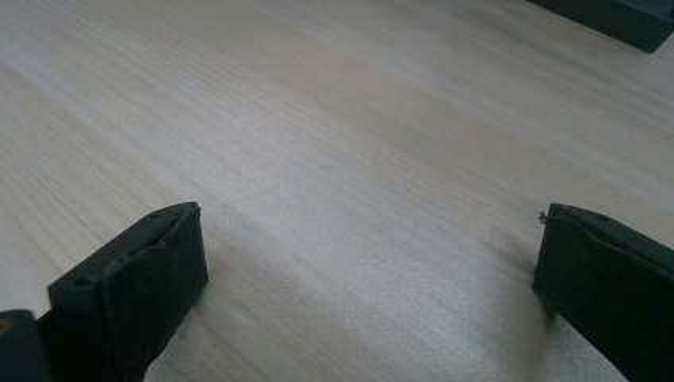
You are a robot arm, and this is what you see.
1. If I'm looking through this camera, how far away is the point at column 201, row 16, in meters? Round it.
0.15 m
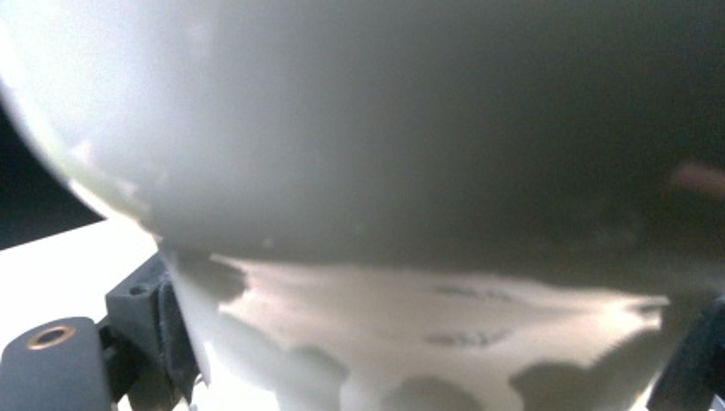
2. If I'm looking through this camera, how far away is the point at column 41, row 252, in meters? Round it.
0.47 m
